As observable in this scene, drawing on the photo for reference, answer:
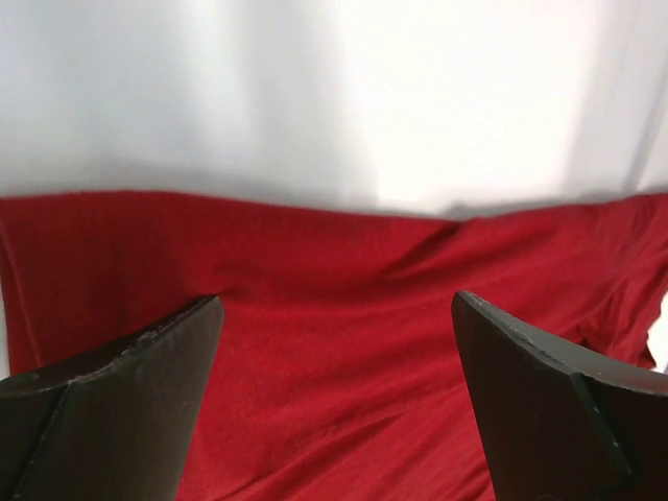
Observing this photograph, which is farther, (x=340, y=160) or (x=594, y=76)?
(x=594, y=76)

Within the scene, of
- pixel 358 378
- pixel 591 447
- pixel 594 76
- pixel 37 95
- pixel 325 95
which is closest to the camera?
pixel 591 447

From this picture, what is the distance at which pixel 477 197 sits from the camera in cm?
21.5

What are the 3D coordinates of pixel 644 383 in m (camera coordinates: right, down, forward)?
(0.050, 0.022, 0.065)

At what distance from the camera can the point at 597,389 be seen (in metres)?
0.066

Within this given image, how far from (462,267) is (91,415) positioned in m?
0.177

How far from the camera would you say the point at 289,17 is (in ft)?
0.419

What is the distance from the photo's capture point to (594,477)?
6.9cm

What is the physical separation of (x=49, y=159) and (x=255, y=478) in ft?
0.514

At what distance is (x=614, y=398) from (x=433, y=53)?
5.70 inches

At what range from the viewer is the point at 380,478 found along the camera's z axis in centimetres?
25.9

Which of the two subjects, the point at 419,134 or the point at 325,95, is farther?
the point at 419,134

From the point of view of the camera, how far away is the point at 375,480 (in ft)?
0.838

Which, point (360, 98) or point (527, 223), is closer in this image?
point (360, 98)

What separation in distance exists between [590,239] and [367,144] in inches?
7.88

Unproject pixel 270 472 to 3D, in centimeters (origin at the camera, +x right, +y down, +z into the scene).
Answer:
(-3.1, 10.3, 18.8)

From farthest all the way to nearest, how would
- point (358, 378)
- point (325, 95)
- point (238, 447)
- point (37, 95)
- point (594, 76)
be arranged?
point (594, 76) > point (358, 378) > point (238, 447) > point (325, 95) > point (37, 95)

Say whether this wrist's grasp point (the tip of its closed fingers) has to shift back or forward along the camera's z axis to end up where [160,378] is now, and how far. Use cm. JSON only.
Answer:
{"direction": "back", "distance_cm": 4.9}

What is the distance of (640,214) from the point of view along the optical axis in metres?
0.320

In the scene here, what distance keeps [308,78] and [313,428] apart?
0.156 metres

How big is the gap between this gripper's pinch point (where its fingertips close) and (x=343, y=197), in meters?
0.043

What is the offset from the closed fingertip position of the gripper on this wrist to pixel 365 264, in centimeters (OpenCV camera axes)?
(1.4, -1.2, 2.8)

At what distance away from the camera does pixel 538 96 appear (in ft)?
0.690

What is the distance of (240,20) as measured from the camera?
120 millimetres

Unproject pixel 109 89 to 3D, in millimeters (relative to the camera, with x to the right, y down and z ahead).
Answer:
(-62, -44, 109)

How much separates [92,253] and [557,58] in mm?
230

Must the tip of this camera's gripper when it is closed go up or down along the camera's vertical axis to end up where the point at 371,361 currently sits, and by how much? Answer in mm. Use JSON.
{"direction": "down", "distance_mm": 37}
